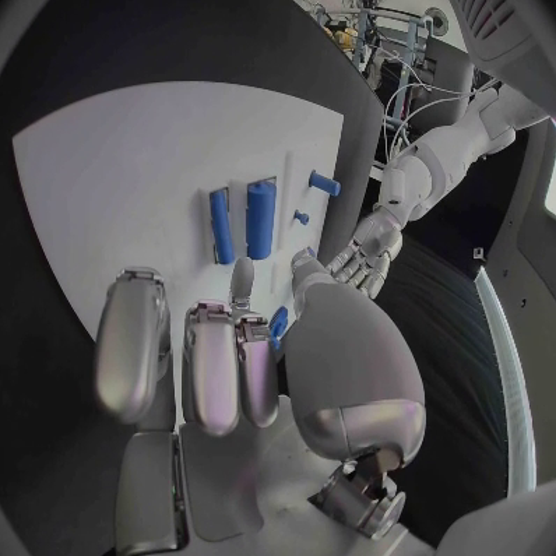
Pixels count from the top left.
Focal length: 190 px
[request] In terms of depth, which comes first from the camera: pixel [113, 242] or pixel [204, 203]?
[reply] pixel [113, 242]
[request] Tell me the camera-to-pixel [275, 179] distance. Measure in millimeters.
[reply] 178
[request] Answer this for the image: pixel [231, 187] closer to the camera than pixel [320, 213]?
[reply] Yes
